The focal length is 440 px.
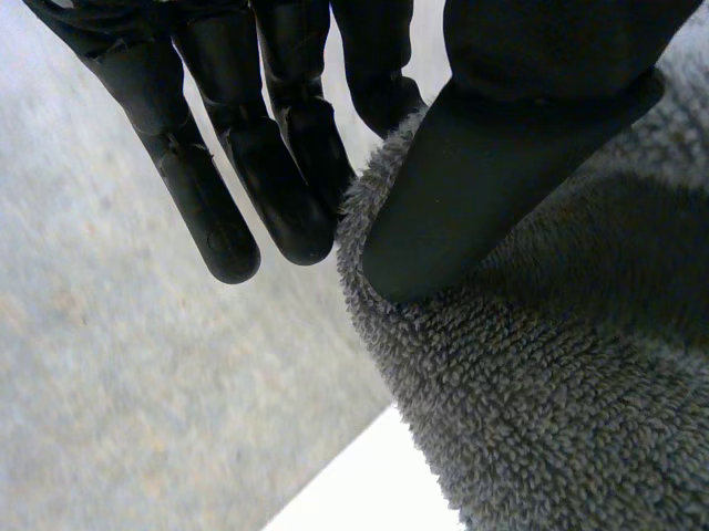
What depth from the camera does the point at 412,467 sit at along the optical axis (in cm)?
52.7

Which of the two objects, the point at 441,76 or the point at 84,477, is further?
the point at 441,76

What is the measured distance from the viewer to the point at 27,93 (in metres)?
0.561

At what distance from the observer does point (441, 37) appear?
0.773 m

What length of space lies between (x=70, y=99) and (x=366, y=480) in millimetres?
640

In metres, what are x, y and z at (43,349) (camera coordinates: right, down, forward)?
(-0.391, 0.100, 0.541)

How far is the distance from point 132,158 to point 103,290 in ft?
0.604

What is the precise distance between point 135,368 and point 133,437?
88 millimetres

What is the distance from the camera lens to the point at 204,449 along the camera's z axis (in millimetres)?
588

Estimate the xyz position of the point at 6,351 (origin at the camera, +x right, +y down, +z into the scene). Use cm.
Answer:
(-42.8, 10.1, 52.8)

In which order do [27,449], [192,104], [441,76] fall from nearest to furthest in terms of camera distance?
1. [27,449]
2. [192,104]
3. [441,76]

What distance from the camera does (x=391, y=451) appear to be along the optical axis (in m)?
0.576

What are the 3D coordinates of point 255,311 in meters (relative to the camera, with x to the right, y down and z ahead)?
(-0.145, 0.061, 0.628)

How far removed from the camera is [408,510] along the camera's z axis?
478 millimetres

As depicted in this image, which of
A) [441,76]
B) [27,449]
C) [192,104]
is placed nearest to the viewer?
[27,449]

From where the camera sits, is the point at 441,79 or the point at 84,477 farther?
the point at 441,79

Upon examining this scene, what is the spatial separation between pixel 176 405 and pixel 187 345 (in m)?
0.080

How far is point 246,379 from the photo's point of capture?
2.016 ft

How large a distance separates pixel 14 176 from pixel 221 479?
0.479 meters

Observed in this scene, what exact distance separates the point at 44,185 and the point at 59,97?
121mm

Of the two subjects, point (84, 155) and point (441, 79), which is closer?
point (84, 155)

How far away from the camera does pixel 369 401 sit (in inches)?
26.35

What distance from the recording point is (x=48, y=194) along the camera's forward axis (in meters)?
0.558
